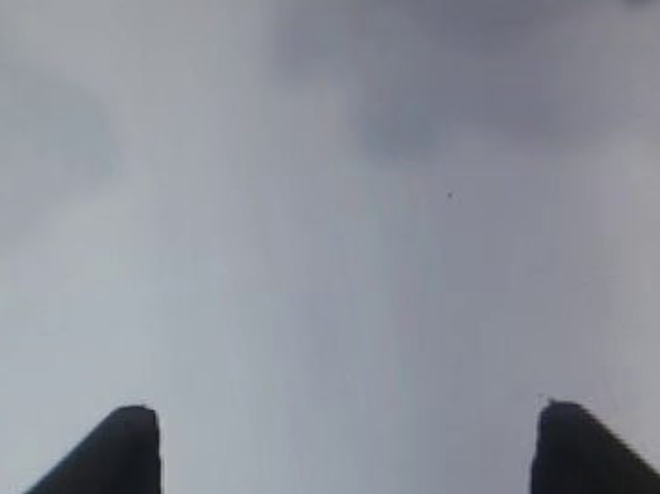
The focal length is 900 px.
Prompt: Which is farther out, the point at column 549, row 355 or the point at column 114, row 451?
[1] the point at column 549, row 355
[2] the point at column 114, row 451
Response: [1]

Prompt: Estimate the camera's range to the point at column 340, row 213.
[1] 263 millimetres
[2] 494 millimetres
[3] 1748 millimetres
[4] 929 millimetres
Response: [1]

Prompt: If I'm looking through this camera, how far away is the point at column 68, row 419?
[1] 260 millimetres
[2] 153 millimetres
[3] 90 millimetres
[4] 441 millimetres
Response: [1]

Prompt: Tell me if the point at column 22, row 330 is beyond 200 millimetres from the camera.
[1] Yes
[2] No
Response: [1]

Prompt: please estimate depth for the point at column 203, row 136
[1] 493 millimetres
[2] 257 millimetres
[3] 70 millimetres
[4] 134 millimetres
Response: [2]

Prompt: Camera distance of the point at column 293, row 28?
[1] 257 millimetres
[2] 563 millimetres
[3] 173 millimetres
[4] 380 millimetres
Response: [1]

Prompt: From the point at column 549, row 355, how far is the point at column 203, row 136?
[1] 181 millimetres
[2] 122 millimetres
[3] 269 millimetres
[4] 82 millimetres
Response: [2]

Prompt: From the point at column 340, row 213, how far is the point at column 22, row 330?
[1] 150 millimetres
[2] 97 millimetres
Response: [2]

